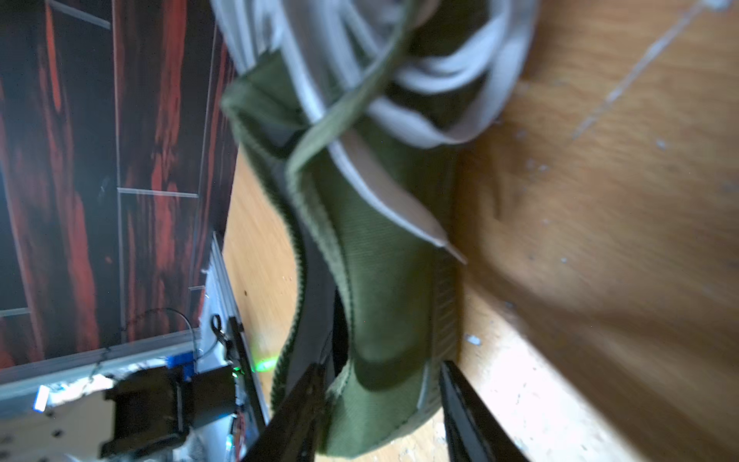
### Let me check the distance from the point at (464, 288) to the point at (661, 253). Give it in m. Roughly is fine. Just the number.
0.07

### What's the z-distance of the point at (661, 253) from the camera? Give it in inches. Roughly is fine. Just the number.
3

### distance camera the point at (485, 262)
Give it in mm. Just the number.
117

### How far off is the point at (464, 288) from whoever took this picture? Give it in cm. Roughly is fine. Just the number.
12

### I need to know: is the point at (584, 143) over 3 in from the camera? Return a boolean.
True

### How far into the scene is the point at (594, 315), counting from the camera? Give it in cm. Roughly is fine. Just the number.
9

